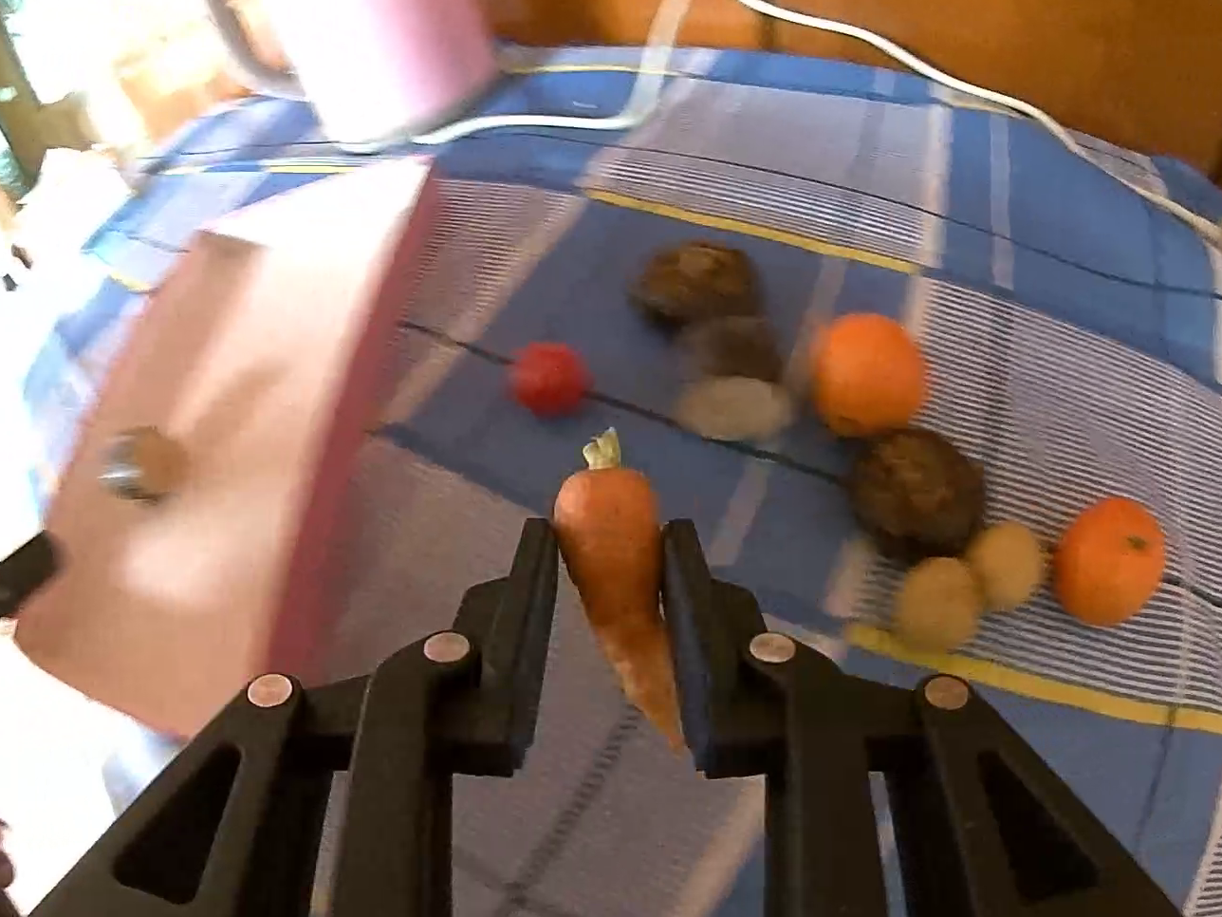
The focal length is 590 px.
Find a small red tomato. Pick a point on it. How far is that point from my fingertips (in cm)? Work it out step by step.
Where the fingertips would meet: pixel (610, 540), depth ≈ 12.9 cm
Small red tomato: pixel (548, 379), depth ≈ 19.6 cm
Ahead = object depth − fingertip depth = 19.6 − 12.9 = 6.7 cm
Right of the fingertips ≈ -2.0 cm
Down from the fingertips ≈ -3.7 cm
Straight-line distance = √(ahead² + right² + down²) = √(6.7² + (-2.0)² + (-3.7)²) = 7.9 cm
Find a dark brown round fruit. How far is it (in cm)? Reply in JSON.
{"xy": [916, 495], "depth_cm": 14.5}
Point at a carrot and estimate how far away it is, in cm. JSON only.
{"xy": [606, 507], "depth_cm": 11.0}
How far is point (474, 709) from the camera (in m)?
0.068
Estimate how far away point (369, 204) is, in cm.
31.4
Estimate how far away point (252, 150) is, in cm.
50.0
